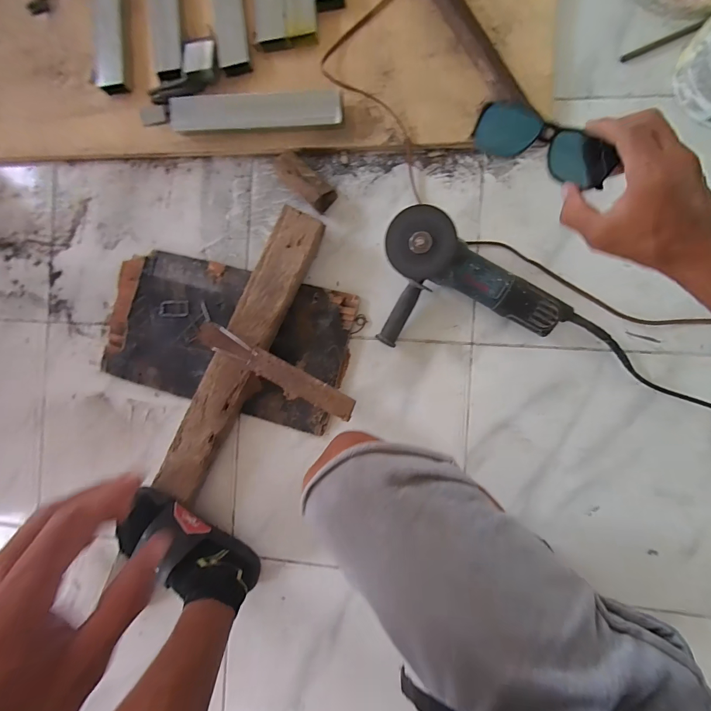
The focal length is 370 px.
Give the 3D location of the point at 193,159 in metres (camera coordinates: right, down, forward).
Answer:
(-0.297, -0.358, 0.667)

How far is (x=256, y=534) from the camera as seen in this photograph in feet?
2.148

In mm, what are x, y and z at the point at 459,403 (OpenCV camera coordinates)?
(175, 81, 612)

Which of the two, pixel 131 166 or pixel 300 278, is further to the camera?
pixel 131 166

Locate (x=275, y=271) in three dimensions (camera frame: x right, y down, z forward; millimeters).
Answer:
(-131, -136, 594)

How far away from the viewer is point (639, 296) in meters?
0.552

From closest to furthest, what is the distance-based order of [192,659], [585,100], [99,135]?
[192,659], [585,100], [99,135]

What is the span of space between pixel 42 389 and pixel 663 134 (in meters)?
0.987

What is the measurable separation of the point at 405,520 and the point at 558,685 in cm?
16.7

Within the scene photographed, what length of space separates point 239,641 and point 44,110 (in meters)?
1.038

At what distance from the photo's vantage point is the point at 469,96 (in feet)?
1.913

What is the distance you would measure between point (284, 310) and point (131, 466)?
16.85 inches

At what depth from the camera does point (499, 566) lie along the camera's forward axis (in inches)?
12.60

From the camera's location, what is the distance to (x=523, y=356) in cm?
59.8

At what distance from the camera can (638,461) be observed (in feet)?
1.893

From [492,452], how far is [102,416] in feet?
2.308

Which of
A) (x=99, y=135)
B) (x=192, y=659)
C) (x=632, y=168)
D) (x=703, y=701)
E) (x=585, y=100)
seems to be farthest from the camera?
(x=99, y=135)

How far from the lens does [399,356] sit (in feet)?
2.039

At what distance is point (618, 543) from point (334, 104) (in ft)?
2.719

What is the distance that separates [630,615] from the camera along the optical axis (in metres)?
0.376

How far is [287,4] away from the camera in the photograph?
0.595 metres

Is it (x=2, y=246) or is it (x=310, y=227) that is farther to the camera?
(x=2, y=246)

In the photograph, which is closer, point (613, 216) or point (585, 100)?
point (613, 216)
